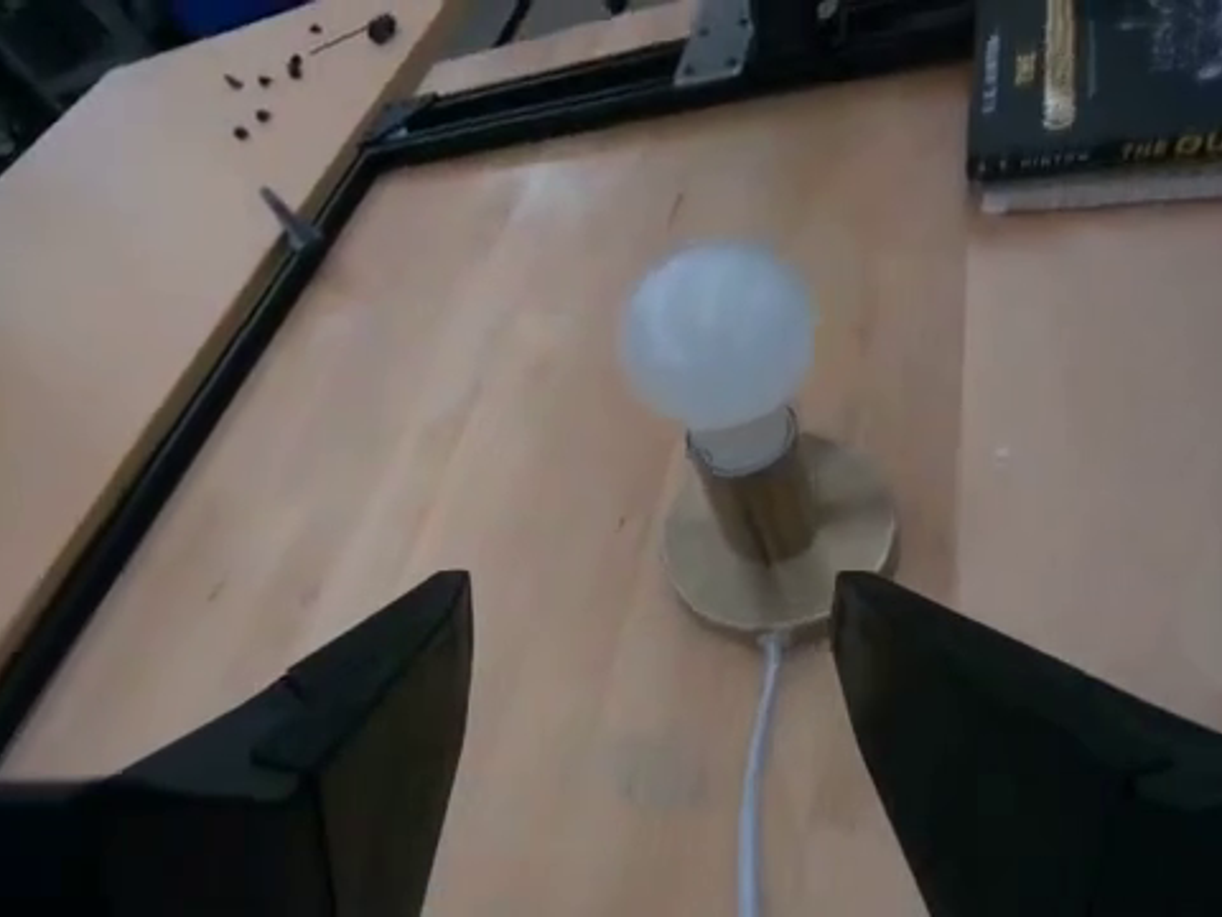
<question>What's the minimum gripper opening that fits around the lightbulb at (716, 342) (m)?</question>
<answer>I'd say 0.057 m.</answer>
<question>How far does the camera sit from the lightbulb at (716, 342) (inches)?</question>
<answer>Roughly 9.5 in from the viewpoint.</answer>
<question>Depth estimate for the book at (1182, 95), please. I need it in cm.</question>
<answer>The depth is 39.0 cm.</answer>
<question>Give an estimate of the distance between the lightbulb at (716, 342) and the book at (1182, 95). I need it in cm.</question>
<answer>Looks like 32.2 cm.</answer>
